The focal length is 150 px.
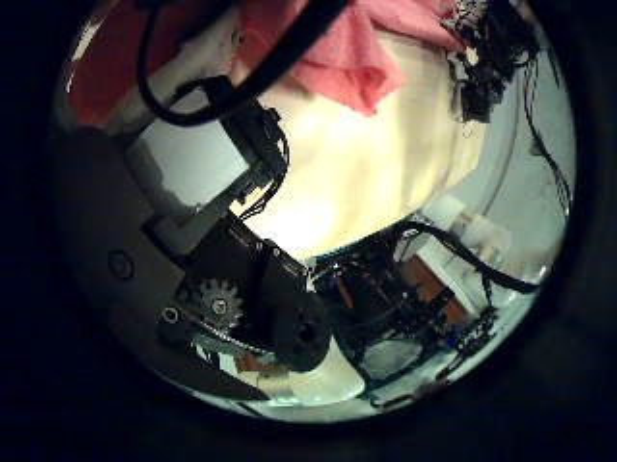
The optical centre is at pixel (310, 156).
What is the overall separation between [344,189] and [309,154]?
0.228ft

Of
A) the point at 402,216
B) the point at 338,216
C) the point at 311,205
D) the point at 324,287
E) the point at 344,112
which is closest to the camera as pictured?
the point at 344,112

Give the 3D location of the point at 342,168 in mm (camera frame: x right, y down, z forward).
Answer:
(36, 15, 166)

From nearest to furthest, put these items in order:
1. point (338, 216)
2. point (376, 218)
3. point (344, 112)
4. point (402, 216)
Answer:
point (344, 112), point (338, 216), point (376, 218), point (402, 216)

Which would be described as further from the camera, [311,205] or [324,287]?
[324,287]

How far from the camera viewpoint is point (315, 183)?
163mm

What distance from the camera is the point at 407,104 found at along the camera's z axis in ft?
0.535

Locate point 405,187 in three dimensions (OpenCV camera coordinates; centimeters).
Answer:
(16.8, 5.6, 22.6)

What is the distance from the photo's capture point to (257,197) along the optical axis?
14.7 centimetres

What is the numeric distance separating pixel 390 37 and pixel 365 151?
0.141m

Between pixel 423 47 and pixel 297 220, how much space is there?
297 mm

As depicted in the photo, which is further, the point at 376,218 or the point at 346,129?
the point at 376,218

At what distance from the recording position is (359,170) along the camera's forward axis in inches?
6.91

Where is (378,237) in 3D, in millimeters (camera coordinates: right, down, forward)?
(189, 228, 348)

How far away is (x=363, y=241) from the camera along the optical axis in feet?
1.088

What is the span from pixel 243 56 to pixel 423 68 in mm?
223

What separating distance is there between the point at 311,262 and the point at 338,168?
0.258 m

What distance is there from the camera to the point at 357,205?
199mm

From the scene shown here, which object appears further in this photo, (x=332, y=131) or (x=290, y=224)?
(x=290, y=224)

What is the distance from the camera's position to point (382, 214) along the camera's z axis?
0.763 feet

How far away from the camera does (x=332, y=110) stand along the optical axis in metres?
0.138

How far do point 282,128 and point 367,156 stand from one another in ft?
0.351

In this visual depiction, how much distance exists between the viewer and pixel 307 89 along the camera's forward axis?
0.405 ft
